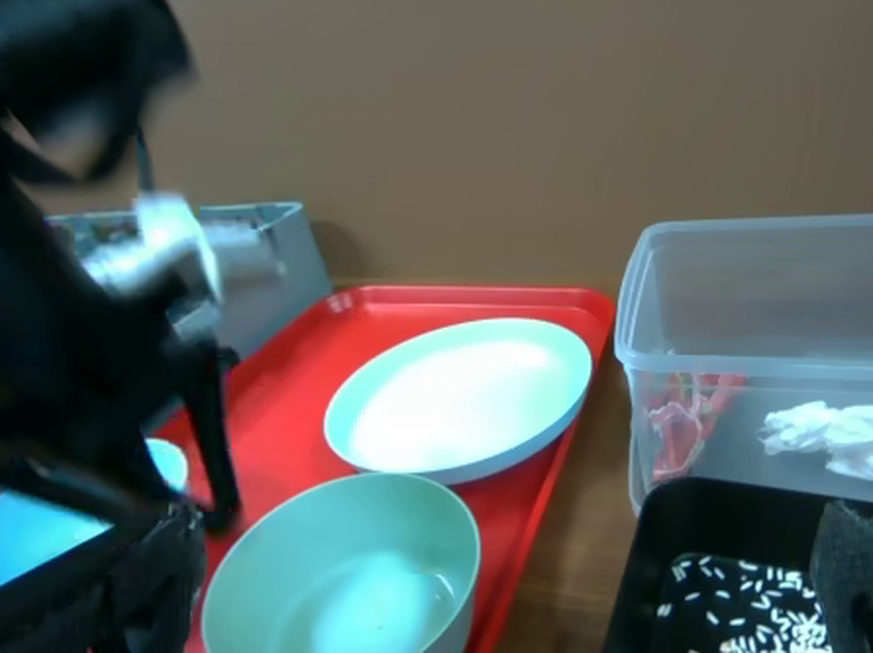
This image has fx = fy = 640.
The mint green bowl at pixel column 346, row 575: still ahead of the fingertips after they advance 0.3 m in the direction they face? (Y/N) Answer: N
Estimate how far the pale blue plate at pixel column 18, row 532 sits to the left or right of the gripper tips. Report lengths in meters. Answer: Approximately 0.270 m to the left.
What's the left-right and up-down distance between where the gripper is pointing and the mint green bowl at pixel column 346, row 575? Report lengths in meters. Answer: 0.082 m to the left and 0.188 m down.
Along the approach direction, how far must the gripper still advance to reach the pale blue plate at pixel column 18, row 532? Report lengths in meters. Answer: Approximately 0.188 m.
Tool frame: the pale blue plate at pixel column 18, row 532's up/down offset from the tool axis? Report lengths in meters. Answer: Looks like 0.190 m down.
